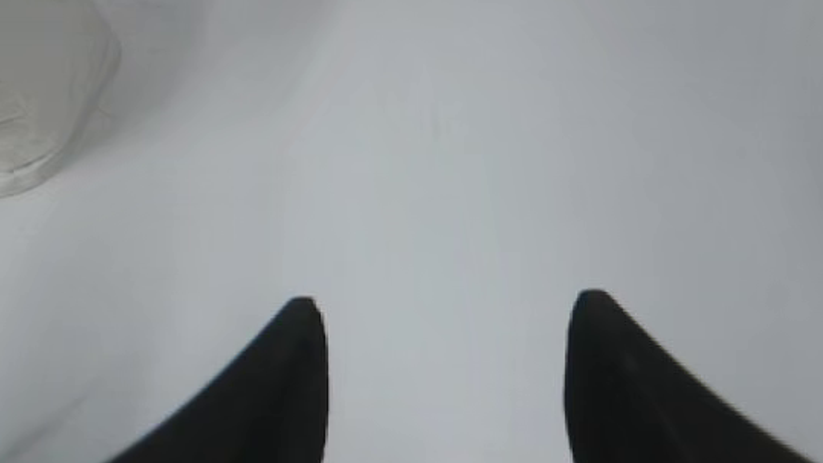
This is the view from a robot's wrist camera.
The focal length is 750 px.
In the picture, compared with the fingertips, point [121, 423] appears lower.
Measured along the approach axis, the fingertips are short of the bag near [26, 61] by 28.0 cm.
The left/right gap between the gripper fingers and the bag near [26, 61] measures 20.7 cm to the left.
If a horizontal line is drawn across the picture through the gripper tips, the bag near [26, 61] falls above it.
